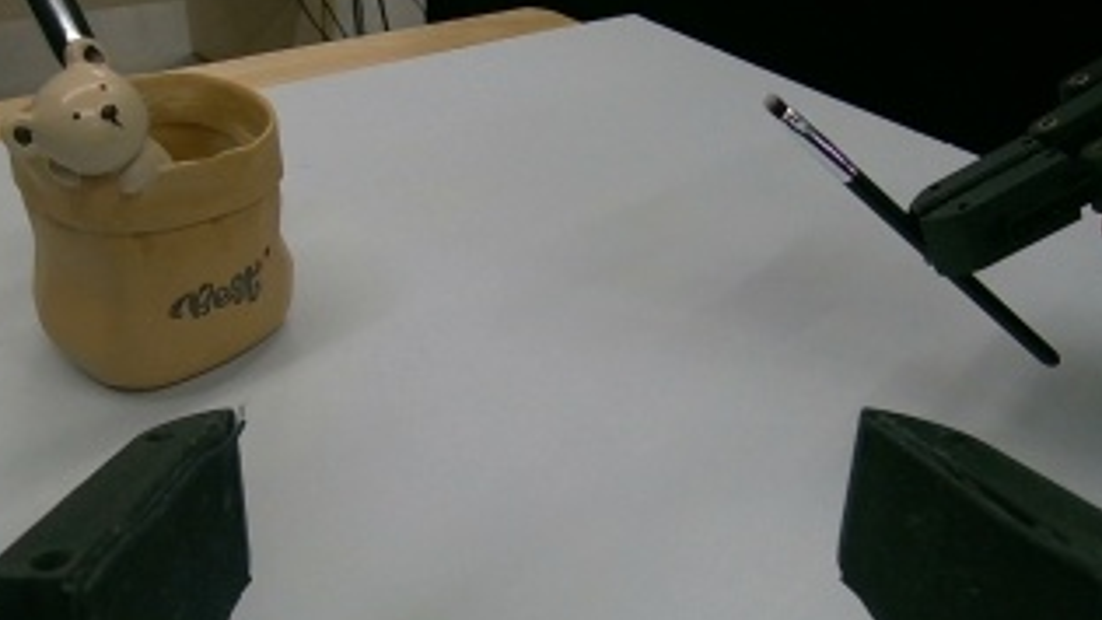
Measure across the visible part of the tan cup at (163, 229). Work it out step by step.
Physical span ≈ 7.3 cm
Opposite edges: (37, 252), (279, 209)
Apparent span = √((279 − 37)² + (252 − 209)²) = 246 px
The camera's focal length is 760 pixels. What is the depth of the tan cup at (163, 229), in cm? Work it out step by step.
Distance = focal length × physical span ÷ apparent span = 760 × 7.3 ÷ 246 = 22.6 cm
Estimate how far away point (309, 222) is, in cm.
34.3
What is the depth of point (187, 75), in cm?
25.6
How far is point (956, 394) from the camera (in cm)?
30.5
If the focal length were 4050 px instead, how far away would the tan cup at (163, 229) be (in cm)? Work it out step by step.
Distance = focal length × physical span ÷ apparent span = 4050 × 7.3 ÷ 246 = 120.2 cm
